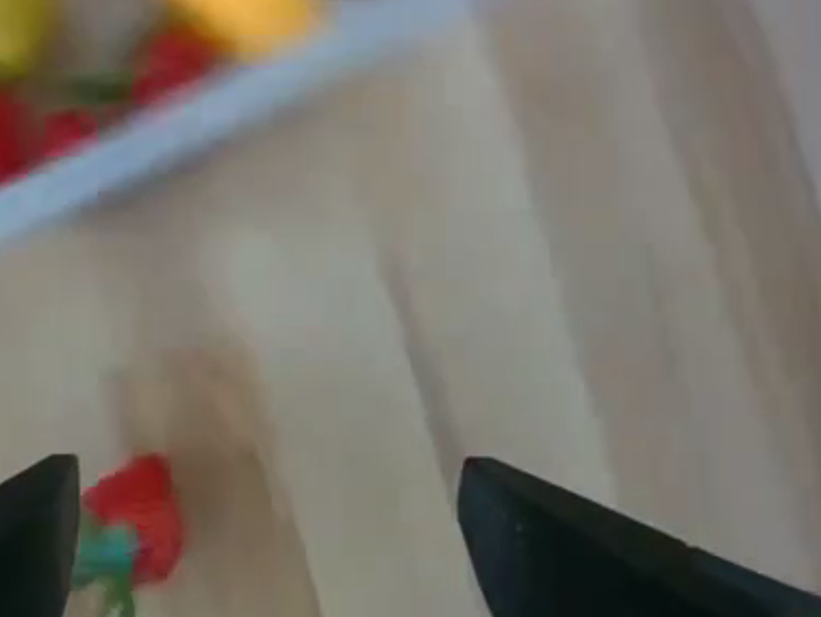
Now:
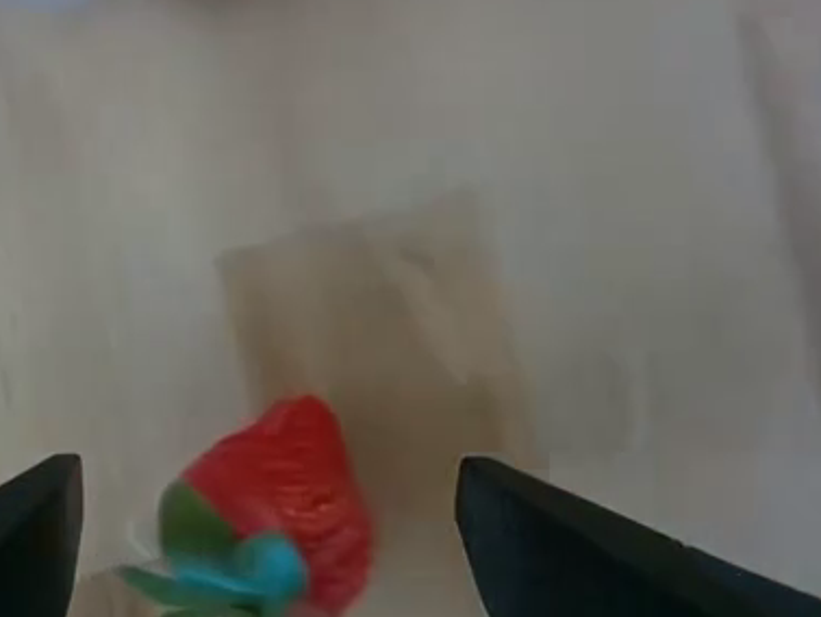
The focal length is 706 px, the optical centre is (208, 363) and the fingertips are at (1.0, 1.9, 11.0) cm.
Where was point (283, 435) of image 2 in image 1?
[135, 474]
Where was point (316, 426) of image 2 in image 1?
[154, 470]
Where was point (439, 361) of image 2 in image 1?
[229, 432]
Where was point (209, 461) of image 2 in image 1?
[90, 489]
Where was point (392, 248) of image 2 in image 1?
[198, 365]
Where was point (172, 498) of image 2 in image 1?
[84, 509]
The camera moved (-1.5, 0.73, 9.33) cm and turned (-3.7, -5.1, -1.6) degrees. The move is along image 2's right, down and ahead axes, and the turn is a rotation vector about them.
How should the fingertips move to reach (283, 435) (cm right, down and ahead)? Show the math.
In image 1: (135, 474)
Lens distortion: small
With the camera's turn undone = (135, 474) rotated by (3.7, 5.1, 1.6) degrees = (196, 426)
Disparity in x = 196 - 283 = -87 px
Pixels from centre = 196 - 208 = -12 px
Depth = (focal length * move right - pixels from centre * move ahead) / disparity = (706 * (-1.5) - (-12) * 9.33) / (-87) = (-1059 - (-111.96)) / (-87) = -947.04 / (-87) = 10.9 cm
Right of the camera = (x - centre x) * depth / focal length = (283 - 208) * 10.9 / 706 = 1.2 cm
Down from the camera = (y - centre y) * depth / focal length = (435 - 363) * 10.9 / 706 = 1.1 cm
Offset = (right, down, depth) - fingertips = (1.2, 1.1, 10.9) - (1.0, 1.9, 11.0) = (0.2, -0.8, -0.1) cm
Between the fingers? yes
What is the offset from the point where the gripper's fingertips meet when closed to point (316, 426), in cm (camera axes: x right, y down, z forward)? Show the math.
In image 1: (154, 470)
Lens distortion: small
With the camera's turn undone = (154, 470) rotated by (3.7, 5.1, 1.6) degrees = (215, 423)
Disparity in x = 215 - 316 = -101 px
Pixels from centre = 215 - 208 = 7 px
Depth = (focal length * move right - pixels from centre * move ahead) / disparity = (706 * (-1.5) - 7 * 9.33) / (-101) = (-1059 - 65.31) / (-101) = -1124.31 / (-101) = 11.1 cm
Right of the camera = (x - centre x) * depth / focal length = (316 - 208) * 11.1 / 706 = 1.7 cm
Down from the camera = (y - centre y) * depth / focal length = (426 - 363) * 11.1 / 706 = 1.0 cm
Offset = (right, down, depth) - fingertips = (1.7, 1.0, 11.1) - (1.0, 1.9, 11.0) = (0.7, -0.9, 0.1) cm
Between the fingers? maybe
